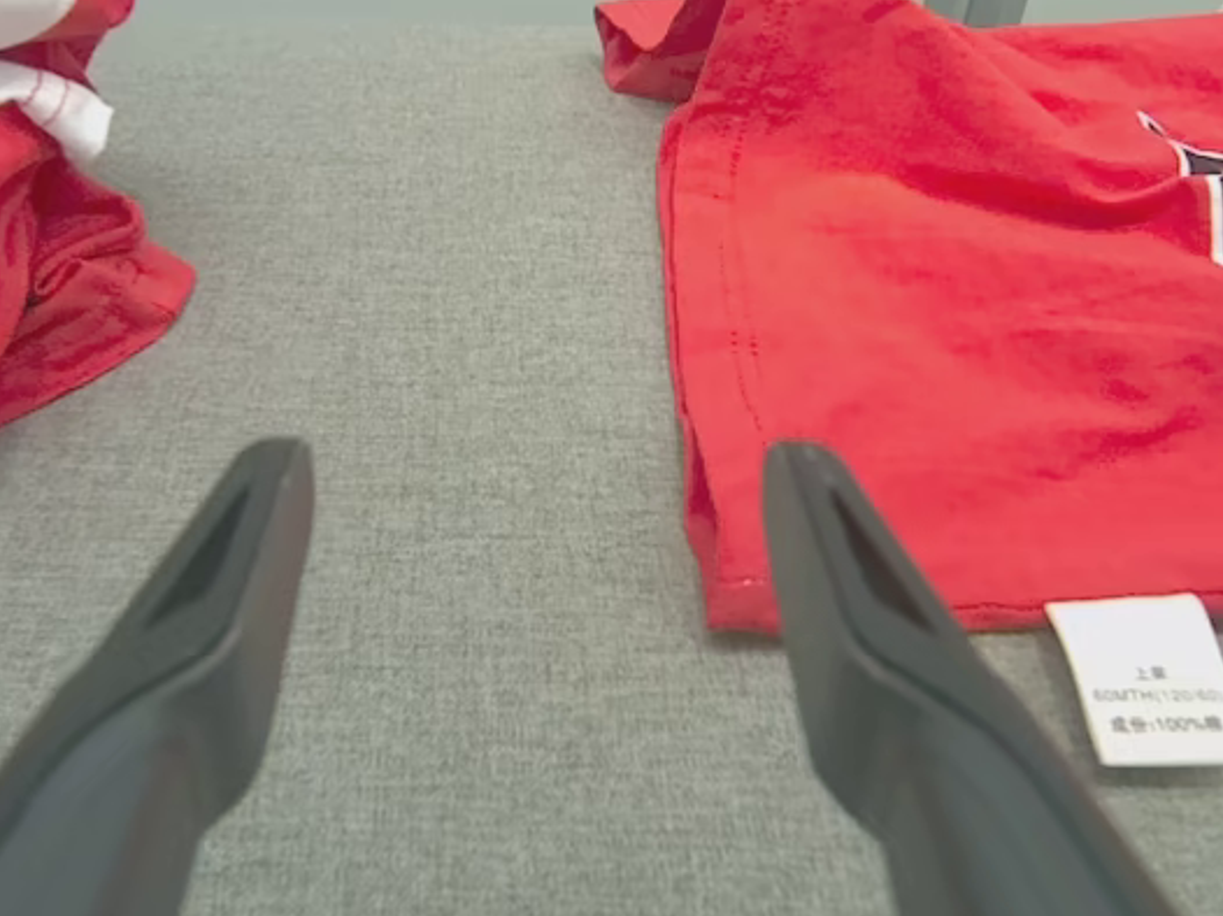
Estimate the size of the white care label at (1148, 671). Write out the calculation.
True span ≈ 2.8 cm
Edges: (1122, 598), (1181, 762)
Span in the image = √((1181 − 1122)² + (762 − 598)²) = 174 px
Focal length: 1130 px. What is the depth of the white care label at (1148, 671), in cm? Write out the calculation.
Depth = focal length × true span ÷ span in the image = 1130 × 2.8 ÷ 174 = 18.2 cm
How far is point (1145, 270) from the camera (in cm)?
25.1
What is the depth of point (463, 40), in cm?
40.8
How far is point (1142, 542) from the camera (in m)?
0.21
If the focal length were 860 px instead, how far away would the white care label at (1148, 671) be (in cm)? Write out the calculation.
Depth = focal length × true span ÷ span in the image = 860 × 2.8 ÷ 174 = 13.8 cm
